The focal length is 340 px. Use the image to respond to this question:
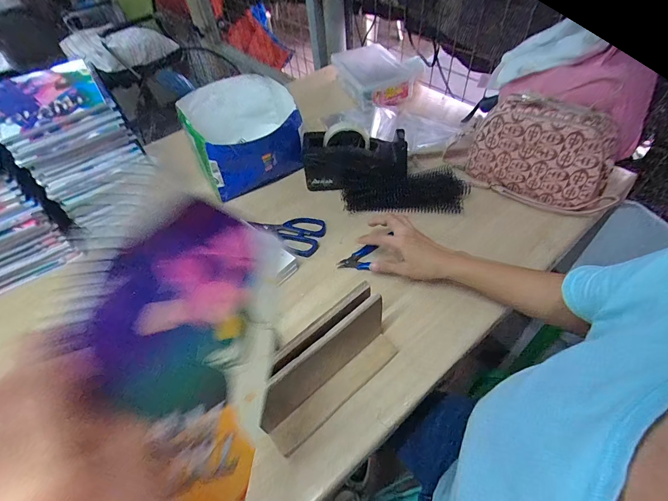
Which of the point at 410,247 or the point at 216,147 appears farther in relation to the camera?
the point at 216,147

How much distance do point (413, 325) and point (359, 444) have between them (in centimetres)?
18.0

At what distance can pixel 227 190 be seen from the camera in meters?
0.695

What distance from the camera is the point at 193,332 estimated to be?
0.706 feet

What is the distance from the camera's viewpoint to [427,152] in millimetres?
762

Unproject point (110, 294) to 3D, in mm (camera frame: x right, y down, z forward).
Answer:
(-114, 23, 175)

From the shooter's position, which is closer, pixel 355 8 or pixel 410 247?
pixel 410 247

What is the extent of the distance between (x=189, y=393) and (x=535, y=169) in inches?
26.08

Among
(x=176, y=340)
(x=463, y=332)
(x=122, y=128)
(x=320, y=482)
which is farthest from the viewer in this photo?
(x=122, y=128)

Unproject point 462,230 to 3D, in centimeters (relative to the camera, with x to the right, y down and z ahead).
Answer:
(23.6, -3.7, 63.3)

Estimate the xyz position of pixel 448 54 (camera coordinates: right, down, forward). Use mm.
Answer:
(347, -594, 1039)

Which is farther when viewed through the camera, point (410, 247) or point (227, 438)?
point (410, 247)

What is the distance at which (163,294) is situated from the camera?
0.200 metres

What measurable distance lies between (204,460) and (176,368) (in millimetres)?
62

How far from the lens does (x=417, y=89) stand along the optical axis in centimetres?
103.8

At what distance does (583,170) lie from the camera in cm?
58.5

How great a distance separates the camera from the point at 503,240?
619 millimetres

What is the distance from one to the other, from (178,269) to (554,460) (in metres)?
0.264

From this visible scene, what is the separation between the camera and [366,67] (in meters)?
0.954

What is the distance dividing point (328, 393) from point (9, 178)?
573 millimetres

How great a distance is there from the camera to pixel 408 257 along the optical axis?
0.518 metres

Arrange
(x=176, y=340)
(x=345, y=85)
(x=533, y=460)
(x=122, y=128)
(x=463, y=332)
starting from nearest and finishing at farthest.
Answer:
(x=176, y=340) < (x=533, y=460) < (x=463, y=332) < (x=122, y=128) < (x=345, y=85)

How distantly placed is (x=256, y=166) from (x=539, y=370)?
574 mm
